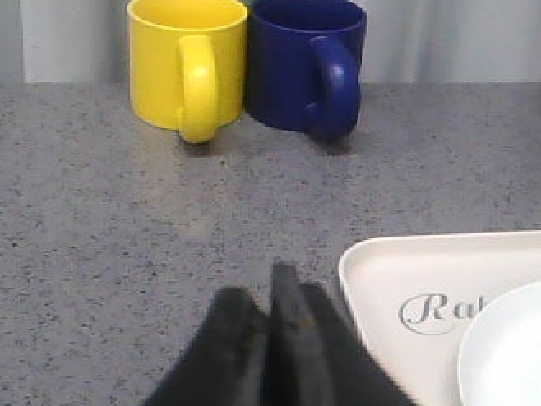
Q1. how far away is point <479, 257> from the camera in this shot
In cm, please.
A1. Maybe 47.2 cm.

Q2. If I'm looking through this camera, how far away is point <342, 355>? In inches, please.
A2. Close to 3.8 in.

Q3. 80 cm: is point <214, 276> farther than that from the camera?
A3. no

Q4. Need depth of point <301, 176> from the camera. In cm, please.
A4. 54.3 cm, roughly.

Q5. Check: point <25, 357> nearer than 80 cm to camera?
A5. yes

